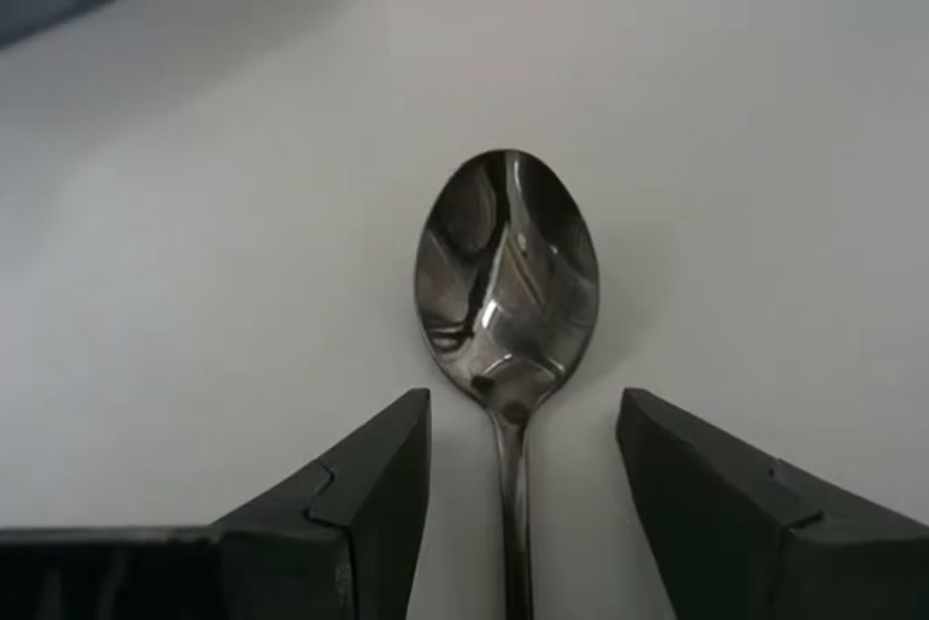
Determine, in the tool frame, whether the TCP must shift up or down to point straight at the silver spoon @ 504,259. up
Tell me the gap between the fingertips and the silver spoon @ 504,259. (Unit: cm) 3.0
